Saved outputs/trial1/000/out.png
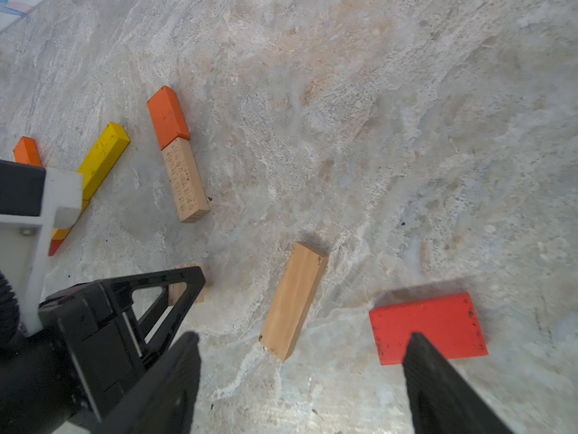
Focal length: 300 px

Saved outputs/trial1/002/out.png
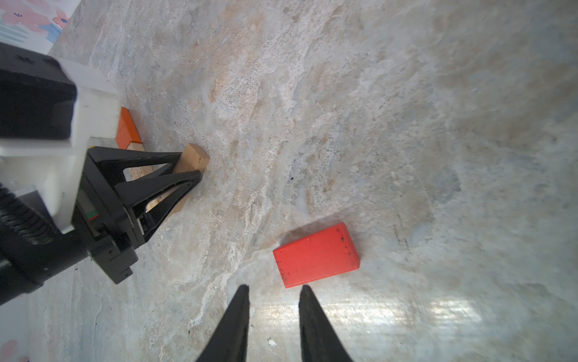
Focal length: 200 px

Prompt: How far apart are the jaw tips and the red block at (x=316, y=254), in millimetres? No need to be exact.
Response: about 64 millimetres

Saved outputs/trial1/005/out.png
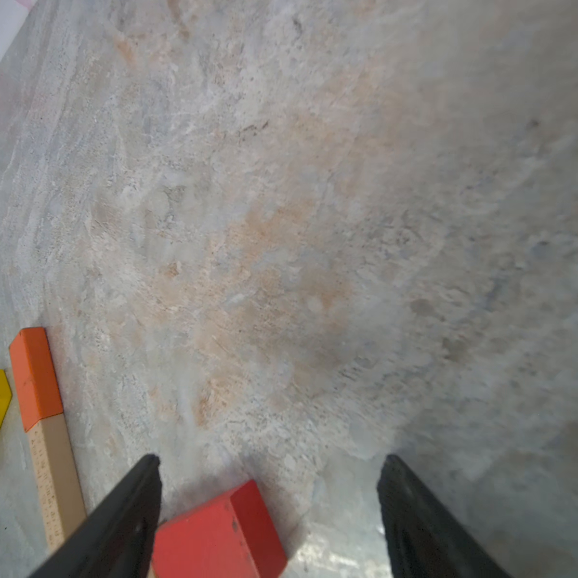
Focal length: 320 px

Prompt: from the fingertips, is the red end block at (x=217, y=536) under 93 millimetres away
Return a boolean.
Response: true

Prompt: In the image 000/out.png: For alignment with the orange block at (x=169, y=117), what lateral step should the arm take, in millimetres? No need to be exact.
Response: left: 139 millimetres

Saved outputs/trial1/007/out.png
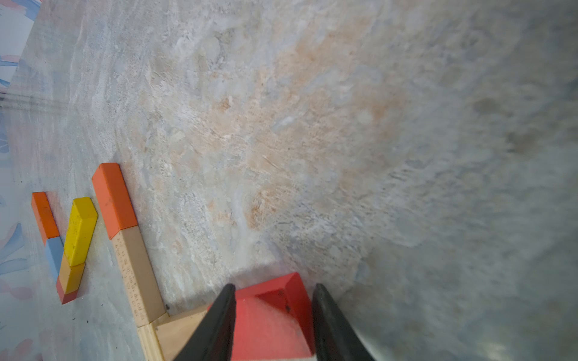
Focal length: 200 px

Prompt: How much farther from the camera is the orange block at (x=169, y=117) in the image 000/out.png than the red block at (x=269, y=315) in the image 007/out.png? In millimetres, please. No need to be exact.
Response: 208 millimetres

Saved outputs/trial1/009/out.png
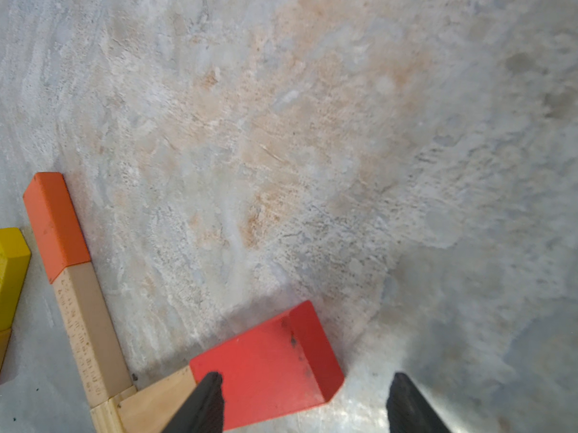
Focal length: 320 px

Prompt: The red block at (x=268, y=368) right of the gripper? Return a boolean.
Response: false

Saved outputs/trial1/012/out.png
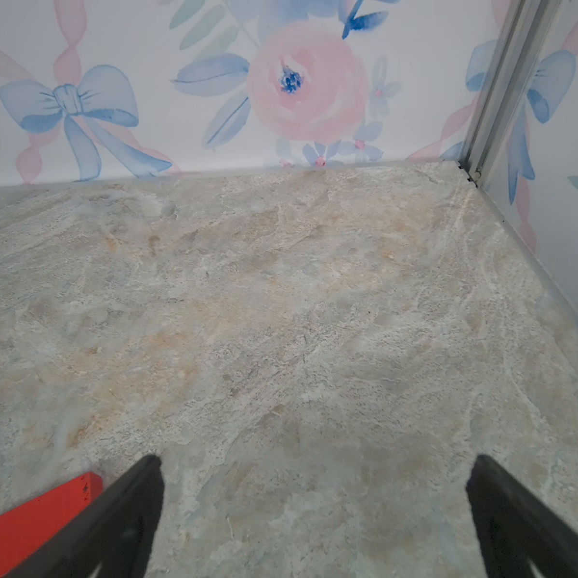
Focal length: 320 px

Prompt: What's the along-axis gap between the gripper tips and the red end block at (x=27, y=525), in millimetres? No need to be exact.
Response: about 40 millimetres

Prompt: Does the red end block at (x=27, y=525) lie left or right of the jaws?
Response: left

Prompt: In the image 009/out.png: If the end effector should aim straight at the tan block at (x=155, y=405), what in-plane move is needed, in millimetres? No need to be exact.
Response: left: 75 millimetres; down: 61 millimetres

